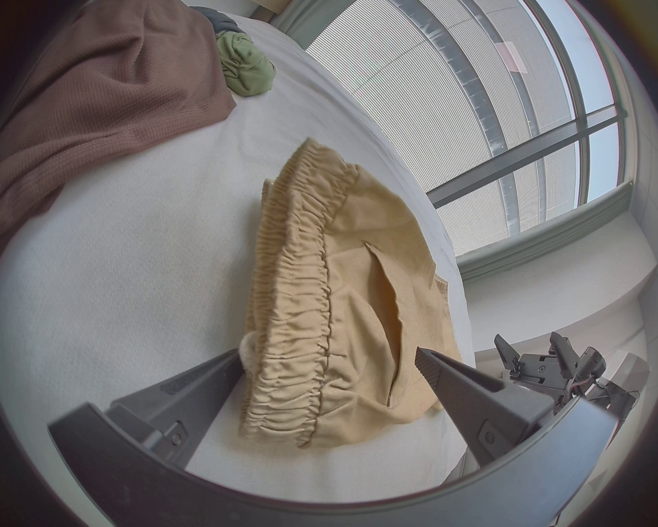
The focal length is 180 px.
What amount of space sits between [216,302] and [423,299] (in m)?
0.253

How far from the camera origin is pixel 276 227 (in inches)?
3.14

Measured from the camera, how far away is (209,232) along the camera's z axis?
0.093 m

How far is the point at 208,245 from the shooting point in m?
0.091

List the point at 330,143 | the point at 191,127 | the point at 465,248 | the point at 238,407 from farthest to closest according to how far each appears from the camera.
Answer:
the point at 465,248 → the point at 330,143 → the point at 191,127 → the point at 238,407

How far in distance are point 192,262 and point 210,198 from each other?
0.153 ft

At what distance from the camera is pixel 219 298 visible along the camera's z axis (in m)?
0.086

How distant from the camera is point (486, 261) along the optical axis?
137.5cm

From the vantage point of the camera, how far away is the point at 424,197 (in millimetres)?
917

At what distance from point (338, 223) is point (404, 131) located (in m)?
1.286

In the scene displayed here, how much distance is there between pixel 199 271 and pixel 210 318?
2.6cm

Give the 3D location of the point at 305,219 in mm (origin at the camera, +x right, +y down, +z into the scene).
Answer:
(-11, -21, 81)

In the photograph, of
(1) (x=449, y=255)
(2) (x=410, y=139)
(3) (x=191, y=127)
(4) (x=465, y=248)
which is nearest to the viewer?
(3) (x=191, y=127)

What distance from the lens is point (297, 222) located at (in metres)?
0.077

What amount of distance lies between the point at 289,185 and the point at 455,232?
1.756 m

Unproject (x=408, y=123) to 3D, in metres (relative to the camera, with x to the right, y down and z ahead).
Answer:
(0.506, -0.903, 0.889)

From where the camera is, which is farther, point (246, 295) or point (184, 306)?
point (246, 295)

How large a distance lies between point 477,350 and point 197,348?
2146 mm

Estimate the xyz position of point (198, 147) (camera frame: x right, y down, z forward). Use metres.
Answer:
(-0.098, -0.088, 0.099)

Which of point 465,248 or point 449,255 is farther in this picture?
point 465,248

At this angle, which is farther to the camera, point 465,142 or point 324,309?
point 465,142

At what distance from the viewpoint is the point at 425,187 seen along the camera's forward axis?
1.243 meters

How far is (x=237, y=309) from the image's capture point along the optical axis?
0.301 feet
